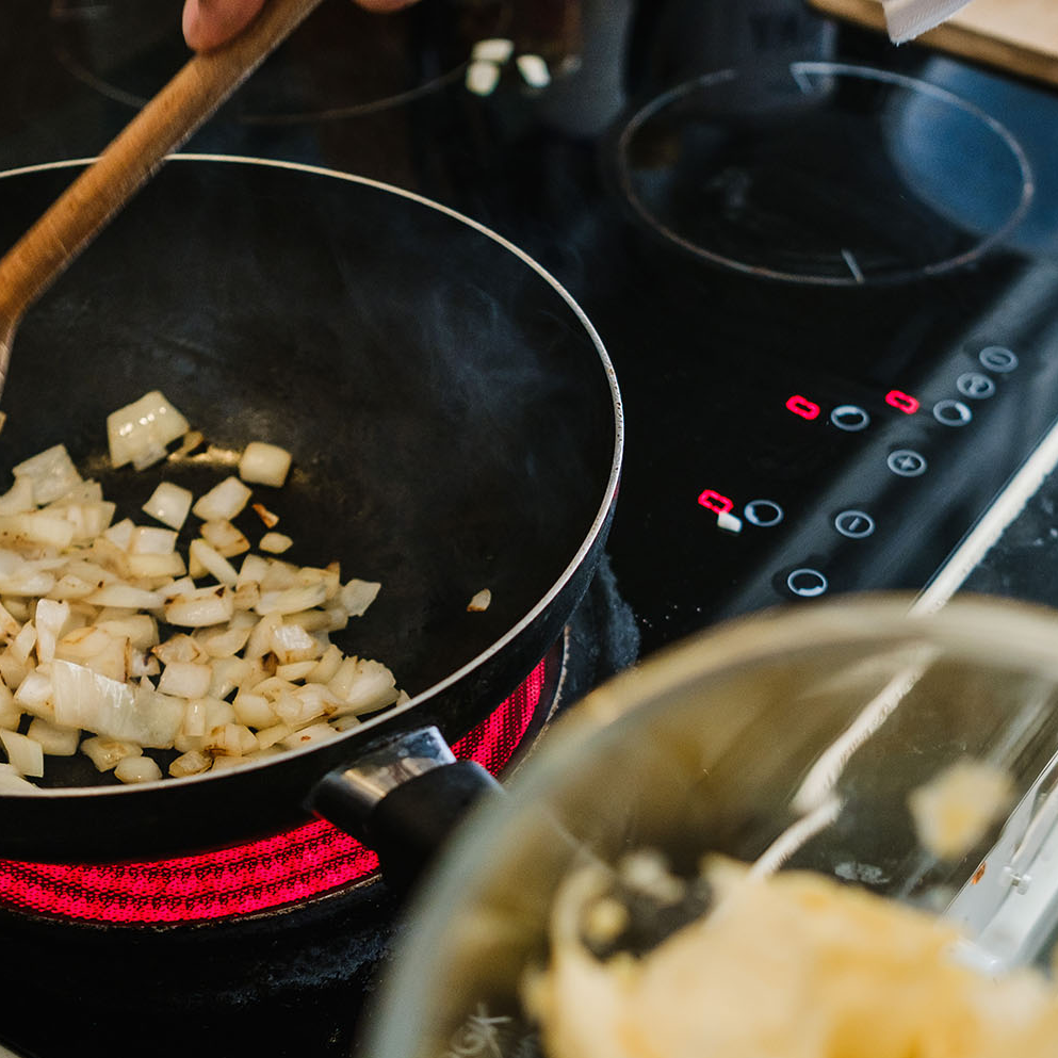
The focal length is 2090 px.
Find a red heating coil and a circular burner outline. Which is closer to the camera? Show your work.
Red heating coil: pixel (213, 868), depth ≈ 54.6 cm
Circular burner outline: pixel (823, 69), depth ≈ 83.7 cm
Comparison: 54.6 < 83.7
Closer: red heating coil
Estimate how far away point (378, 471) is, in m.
0.692
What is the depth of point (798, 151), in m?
0.796
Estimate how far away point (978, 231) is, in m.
0.756
